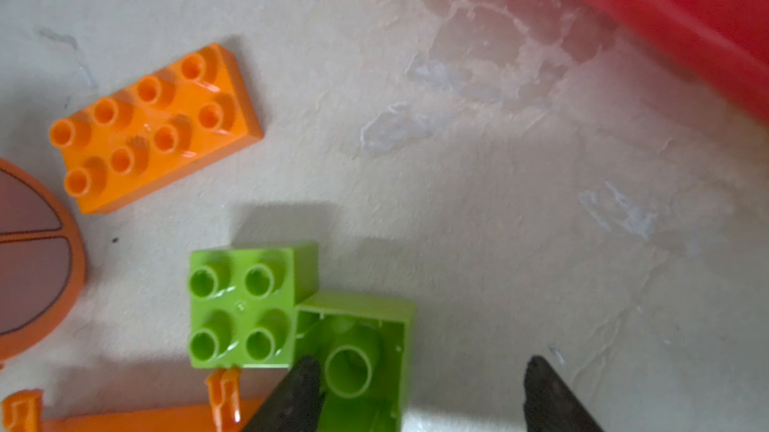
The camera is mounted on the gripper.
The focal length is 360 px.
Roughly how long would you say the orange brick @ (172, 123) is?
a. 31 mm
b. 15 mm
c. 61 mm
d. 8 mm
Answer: c
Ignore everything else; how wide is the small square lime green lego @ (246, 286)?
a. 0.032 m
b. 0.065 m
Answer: a
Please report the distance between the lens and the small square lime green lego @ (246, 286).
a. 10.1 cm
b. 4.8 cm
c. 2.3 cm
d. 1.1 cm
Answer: a
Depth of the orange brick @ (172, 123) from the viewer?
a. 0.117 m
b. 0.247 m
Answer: a
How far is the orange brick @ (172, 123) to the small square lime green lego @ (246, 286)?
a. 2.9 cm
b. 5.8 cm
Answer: b
